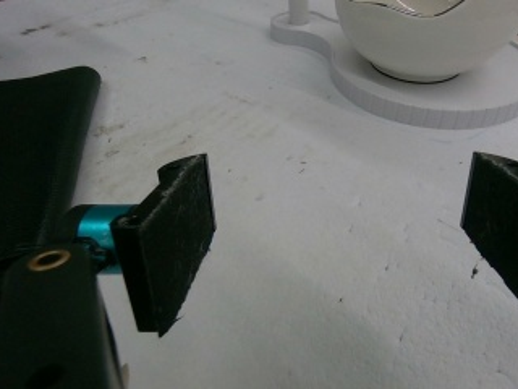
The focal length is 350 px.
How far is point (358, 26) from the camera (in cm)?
23.6
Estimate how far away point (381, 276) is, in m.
0.163
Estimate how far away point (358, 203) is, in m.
0.195
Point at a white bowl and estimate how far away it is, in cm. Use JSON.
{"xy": [426, 39], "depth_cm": 21.9}
